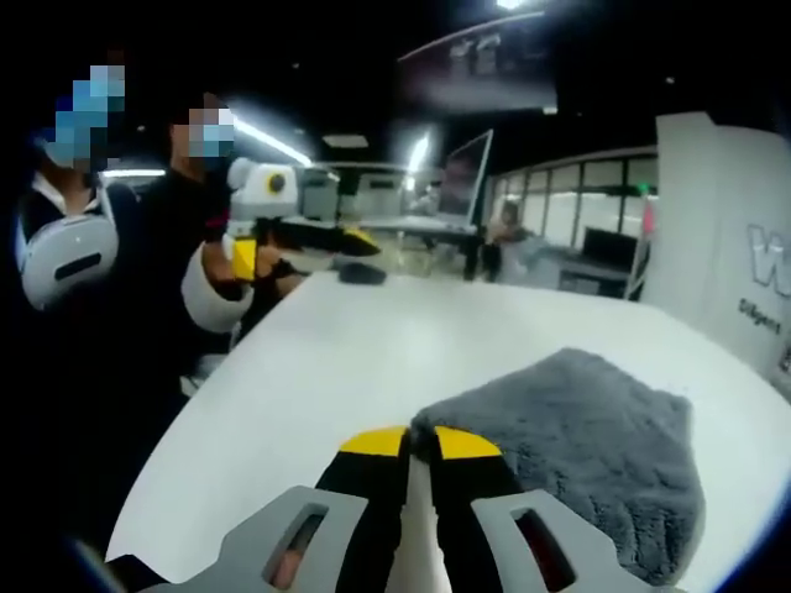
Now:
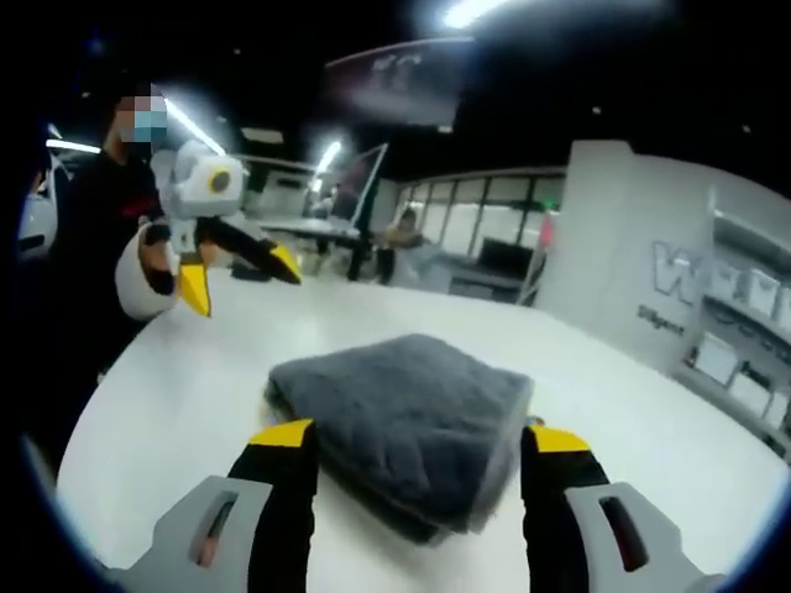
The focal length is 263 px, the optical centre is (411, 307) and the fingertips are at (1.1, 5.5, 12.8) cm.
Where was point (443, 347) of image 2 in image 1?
[602, 365]
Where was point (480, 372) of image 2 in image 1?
[645, 397]
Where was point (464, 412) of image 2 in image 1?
[652, 456]
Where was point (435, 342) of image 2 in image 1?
[593, 359]
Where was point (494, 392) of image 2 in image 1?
[666, 423]
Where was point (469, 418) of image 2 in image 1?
[660, 466]
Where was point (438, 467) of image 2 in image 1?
[647, 538]
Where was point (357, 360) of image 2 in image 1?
[525, 391]
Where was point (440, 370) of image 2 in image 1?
[610, 396]
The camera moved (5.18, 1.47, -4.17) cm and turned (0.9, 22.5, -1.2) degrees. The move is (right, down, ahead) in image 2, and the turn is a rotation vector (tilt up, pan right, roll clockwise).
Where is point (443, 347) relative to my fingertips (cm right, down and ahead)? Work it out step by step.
Same point in image 1: (602, 365)
Lens distortion: too large to triangulate
Estimated depth ~ 27.9 cm
Right of the camera = (x - centre x) * depth / focal length = (443 - 411) * 27.9 / 263 = 3.4 cm
Down from the camera = (y - centre y) * depth / focal length = (347 - 307) * 27.9 / 263 = 4.2 cm
From the fingertips = (right, down, depth) - fingertips = (3.4, 4.2, 27.9) - (1.1, 5.5, 12.8) = (2.3, -1.3, 15.1) cm
Would the fingertips close on that exact spot? no
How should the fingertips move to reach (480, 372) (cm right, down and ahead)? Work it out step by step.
Same point in image 1: (645, 397)
Lens distortion: too large to triangulate
Estimated depth ~ 24.0 cm
Right of the camera ~ 6.5 cm
Down from the camera ~ 6.2 cm
From the fingertips = (right, down, depth) - fingertips = (6.5, 6.2, 24.0) - (1.1, 5.5, 12.8) = (5.4, 0.7, 11.2) cm
Would the fingertips close on that exact spot? no
